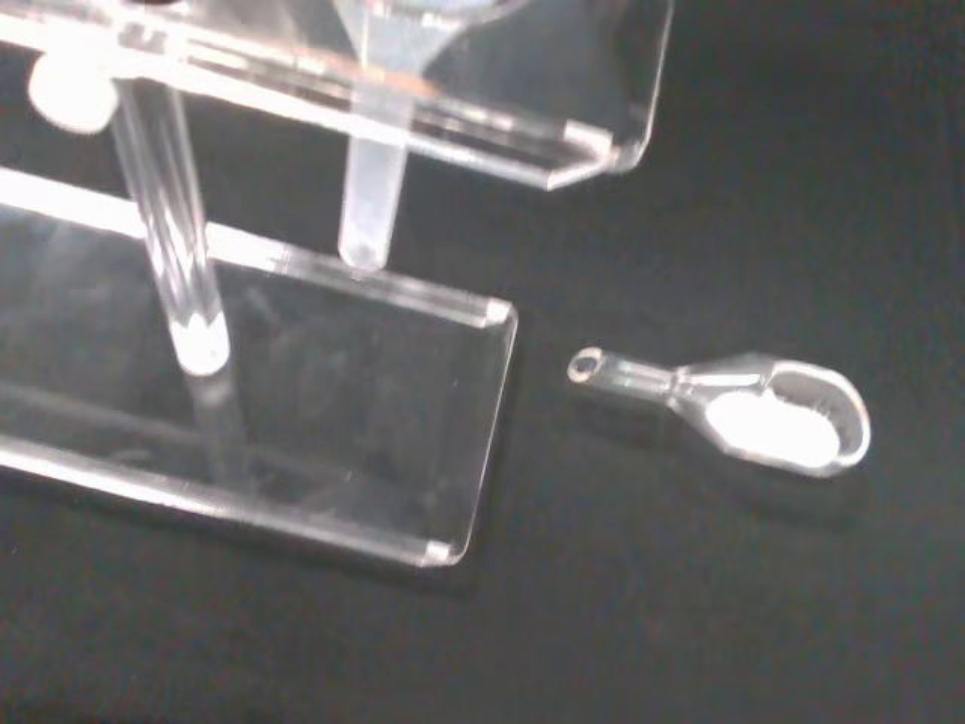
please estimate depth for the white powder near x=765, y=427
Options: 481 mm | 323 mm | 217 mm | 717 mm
323 mm
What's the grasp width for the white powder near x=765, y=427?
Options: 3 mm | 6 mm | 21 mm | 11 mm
21 mm
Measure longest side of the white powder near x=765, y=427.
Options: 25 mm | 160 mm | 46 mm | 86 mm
46 mm
